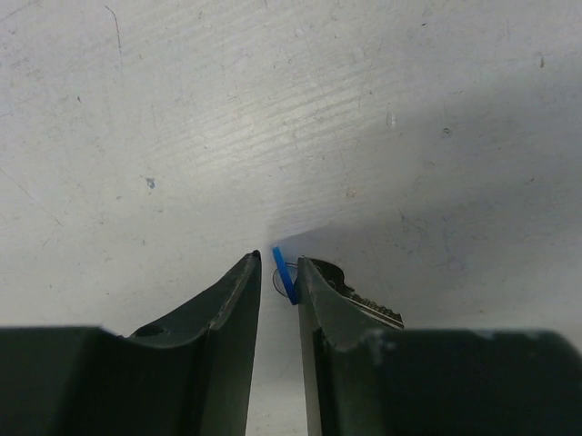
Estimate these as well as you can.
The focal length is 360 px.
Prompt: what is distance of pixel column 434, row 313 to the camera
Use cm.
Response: 15.7 cm

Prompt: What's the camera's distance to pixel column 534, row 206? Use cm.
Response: 13.8 cm

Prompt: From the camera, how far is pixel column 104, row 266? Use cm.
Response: 19.1 cm

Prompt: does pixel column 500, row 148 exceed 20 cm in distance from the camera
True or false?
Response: false

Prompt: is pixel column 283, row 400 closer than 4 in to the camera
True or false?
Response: false

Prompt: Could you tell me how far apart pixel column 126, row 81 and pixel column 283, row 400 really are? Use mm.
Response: 175 mm

